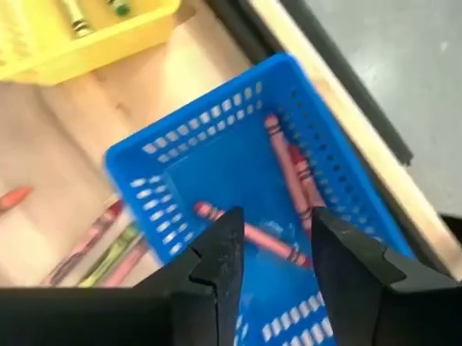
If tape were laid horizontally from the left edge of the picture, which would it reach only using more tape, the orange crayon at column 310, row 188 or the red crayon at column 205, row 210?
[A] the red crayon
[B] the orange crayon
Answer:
[B] the orange crayon
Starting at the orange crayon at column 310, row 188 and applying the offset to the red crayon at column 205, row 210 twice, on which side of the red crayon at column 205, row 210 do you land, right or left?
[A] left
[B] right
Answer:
[A] left
